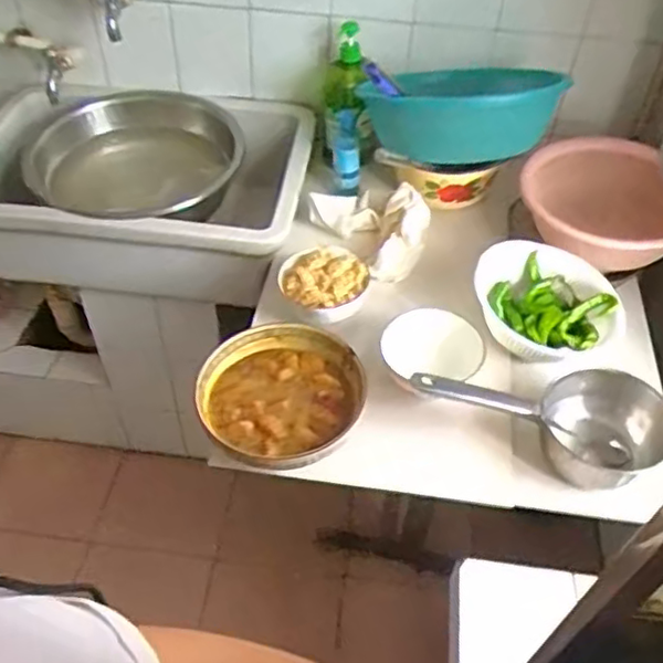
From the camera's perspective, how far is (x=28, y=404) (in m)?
1.56

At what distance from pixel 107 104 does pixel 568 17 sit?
0.85 meters

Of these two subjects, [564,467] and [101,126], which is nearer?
[564,467]

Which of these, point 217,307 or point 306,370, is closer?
point 306,370

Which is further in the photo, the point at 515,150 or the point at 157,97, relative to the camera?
the point at 157,97

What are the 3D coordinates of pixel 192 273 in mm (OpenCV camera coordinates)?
(-235, -98, 1183)

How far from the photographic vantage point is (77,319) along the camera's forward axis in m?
1.59

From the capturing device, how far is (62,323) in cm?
160.0

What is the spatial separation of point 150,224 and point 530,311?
0.60m

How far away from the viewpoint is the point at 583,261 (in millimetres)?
1031

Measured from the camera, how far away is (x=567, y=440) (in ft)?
3.01

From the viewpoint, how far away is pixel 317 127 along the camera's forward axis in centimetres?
132.8

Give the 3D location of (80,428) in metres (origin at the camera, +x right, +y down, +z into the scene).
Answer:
(-0.581, 0.224, 1.612)

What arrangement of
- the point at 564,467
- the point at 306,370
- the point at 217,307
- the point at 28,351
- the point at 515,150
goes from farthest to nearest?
the point at 28,351, the point at 217,307, the point at 515,150, the point at 306,370, the point at 564,467

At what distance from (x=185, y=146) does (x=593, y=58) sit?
75.3 centimetres

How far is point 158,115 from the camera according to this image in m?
1.36

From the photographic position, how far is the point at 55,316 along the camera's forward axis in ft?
5.21

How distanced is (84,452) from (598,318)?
1.21 metres

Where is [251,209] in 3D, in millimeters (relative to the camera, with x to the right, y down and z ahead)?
(-172, -262, 1498)

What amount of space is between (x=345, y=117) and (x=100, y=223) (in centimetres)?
44.7

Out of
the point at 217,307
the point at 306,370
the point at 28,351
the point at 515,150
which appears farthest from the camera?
the point at 28,351

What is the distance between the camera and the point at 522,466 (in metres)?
0.90

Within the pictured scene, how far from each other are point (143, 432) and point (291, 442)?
0.83 m
